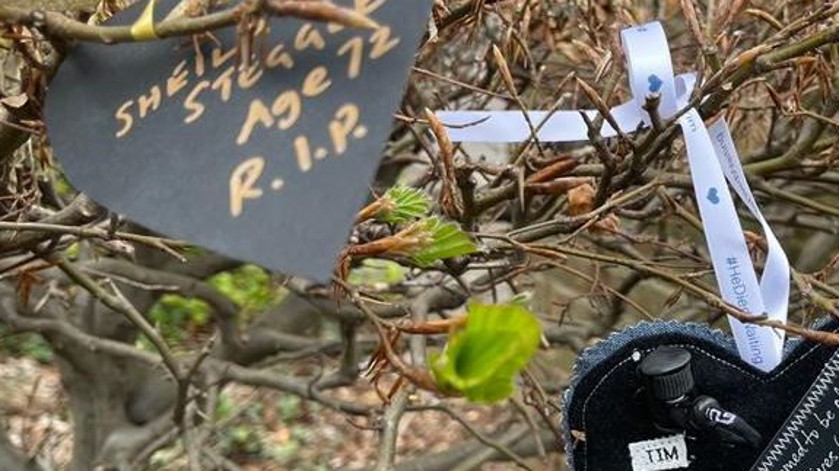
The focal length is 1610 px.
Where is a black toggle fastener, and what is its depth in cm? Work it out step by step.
Position in the image: (686, 401)
Opposite edges: (641, 359), (758, 446)
Apparent span = sqrt((758 - 641)**2 + (446 - 359)**2) = 146 px
Actual span ~ 4.5 cm
Distance from the camera = focal length * actual span / apparent span = 1610 * 4.5 / 146 = 49.6 cm
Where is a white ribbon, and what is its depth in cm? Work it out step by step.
Position in the image: (702, 171)
Opposite edges: (594, 113), (787, 311)
Apparent span = sqrt((787 - 594)**2 + (311 - 113)**2) = 277 px
Actual span ~ 8.4 cm
Distance from the camera = focal length * actual span / apparent span = 1610 * 8.4 / 277 = 48.8 cm
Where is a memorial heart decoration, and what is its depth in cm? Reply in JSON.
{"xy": [810, 461], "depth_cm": 51.3}
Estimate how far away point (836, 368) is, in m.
0.506
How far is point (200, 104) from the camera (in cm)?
39.0
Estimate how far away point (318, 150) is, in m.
0.368
